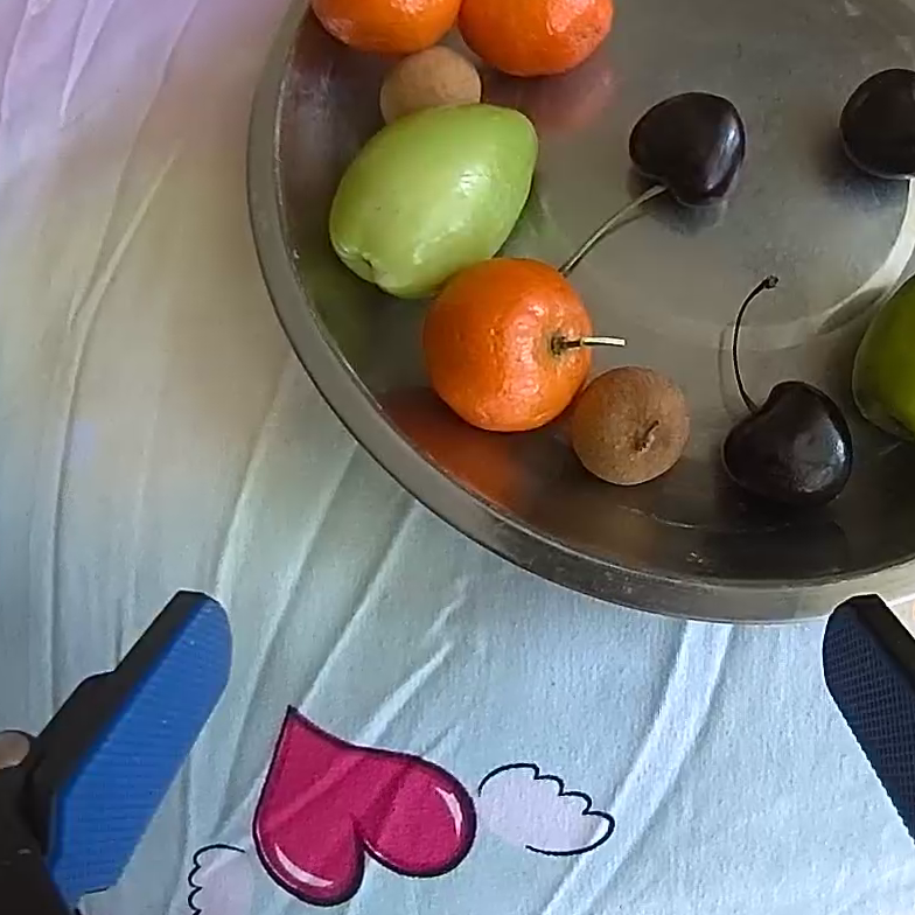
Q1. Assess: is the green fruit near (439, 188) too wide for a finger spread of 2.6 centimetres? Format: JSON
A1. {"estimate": true}

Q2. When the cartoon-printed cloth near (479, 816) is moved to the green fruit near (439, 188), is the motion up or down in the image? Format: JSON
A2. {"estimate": "up"}

